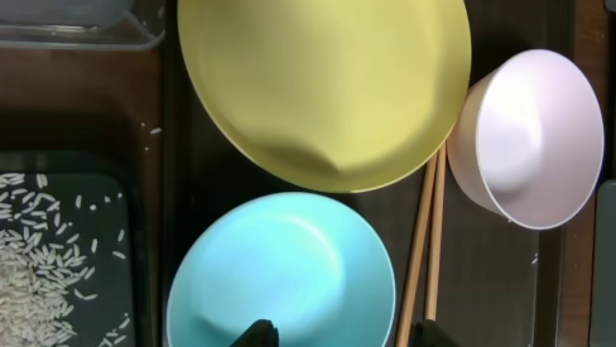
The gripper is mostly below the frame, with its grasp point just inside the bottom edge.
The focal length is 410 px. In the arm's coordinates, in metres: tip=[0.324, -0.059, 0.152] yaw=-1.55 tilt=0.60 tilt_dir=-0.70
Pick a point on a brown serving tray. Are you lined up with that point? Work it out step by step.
Brown serving tray: at (499, 289)
Going straight down, the gripper lands at: (230, 249)
Error right in the image ≈ 0.210 m
Error up in the image ≈ -0.044 m
Image right, in the arm's axes = (cos(yaw), sin(yaw)) = (cos(-1.55), sin(-1.55)) = (0.021, -1.000)
Image up, in the arm's axes = (-sin(yaw), cos(yaw)) = (1.000, 0.021)
Move = error right × image right + error up × image up = 0.210 × (0.021, -1.000) + (-0.044) × (1.000, 0.021) = (-0.040, -0.211) m
Goal = tip + move = (0.324, -0.059) + (-0.040, -0.211) = (0.284, -0.270) m
Length of the move = √((-0.040)² + (-0.211)²) = 0.215 m
Lined up (within 0.02 m)? 0.215 ≥ 0.02, so no
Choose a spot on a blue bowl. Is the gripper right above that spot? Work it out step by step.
Blue bowl: at (285, 264)
Going straight down, the gripper lands at: (230, 249)
Error right in the image ≈ 0.034 m
Error up in the image ≈ -0.012 m
Image right, in the arm's axes = (cos(yaw), sin(yaw)) = (cos(-1.55), sin(-1.55)) = (0.021, -1.000)
Image up, in the arm's axes = (-sin(yaw), cos(yaw)) = (1.000, 0.021)
Move = error right × image right + error up × image up = 0.034 × (0.021, -1.000) + (-0.012) × (1.000, 0.021) = (-0.011, -0.034) m
Goal = tip + move = (0.324, -0.059) + (-0.011, -0.034) = (0.313, -0.093) m
Length of the move = √((-0.011)² + (-0.034)²) = 0.036 m
Lined up (within 0.02 m)? 0.036 ≥ 0.02, so no
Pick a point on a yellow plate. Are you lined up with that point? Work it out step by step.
Yellow plate: at (326, 49)
Going straight down, the gripper lands at: (230, 249)
Error right in the image ≈ 0.059 m
Error up in the image ≈ 0.122 m
Image right, in the arm's axes = (cos(yaw), sin(yaw)) = (cos(-1.55), sin(-1.55)) = (0.021, -1.000)
Image up, in the arm's axes = (-sin(yaw), cos(yaw)) = (1.000, 0.021)
Move = error right × image right + error up × image up = 0.059 × (0.021, -1.000) + 0.122 × (1.000, 0.021) = (0.123, -0.056) m
Goal = tip + move = (0.324, -0.059) + (0.123, -0.056) = (0.447, -0.115) m
Length of the move = √(0.123² + (-0.056)²) = 0.135 m
Lined up (within 0.02 m)? 0.135 ≥ 0.02, so no
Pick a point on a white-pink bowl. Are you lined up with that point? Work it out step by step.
White-pink bowl: at (528, 136)
Going straight down, the gripper lands at: (230, 249)
Error right in the image ≈ 0.227 m
Error up in the image ≈ 0.076 m
Image right, in the arm's axes = (cos(yaw), sin(yaw)) = (cos(-1.55), sin(-1.55)) = (0.021, -1.000)
Image up, in the arm's axes = (-sin(yaw), cos(yaw)) = (1.000, 0.021)
Move = error right × image right + error up × image up = 0.227 × (0.021, -1.000) + 0.076 × (1.000, 0.021) = (0.081, -0.225) m
Goal = tip + move = (0.324, -0.059) + (0.081, -0.225) = (0.405, -0.284) m
Length of the move = √(0.081² + (-0.225)²) = 0.239 m
Lined up (within 0.02 m)? 0.239 ≥ 0.02, so no
